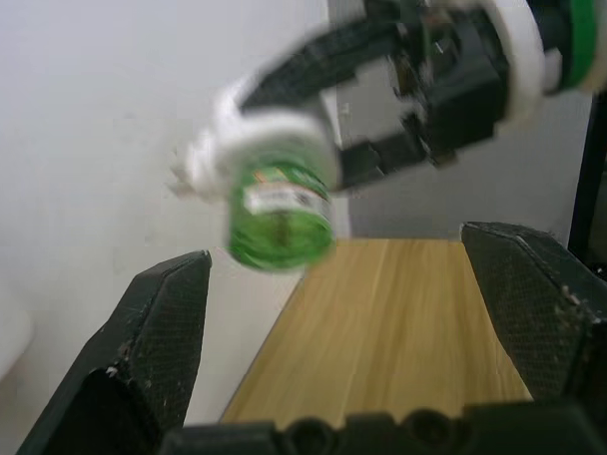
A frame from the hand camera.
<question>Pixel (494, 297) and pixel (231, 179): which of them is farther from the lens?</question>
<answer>pixel (231, 179)</answer>
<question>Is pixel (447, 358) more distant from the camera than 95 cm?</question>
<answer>no</answer>
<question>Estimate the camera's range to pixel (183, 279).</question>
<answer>roughly 8.6 cm</answer>
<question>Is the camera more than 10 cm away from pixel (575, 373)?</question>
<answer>no</answer>
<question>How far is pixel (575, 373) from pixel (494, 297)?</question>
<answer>roughly 2.6 cm</answer>
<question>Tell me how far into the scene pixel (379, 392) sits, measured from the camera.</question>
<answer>roughly 37.1 cm</answer>
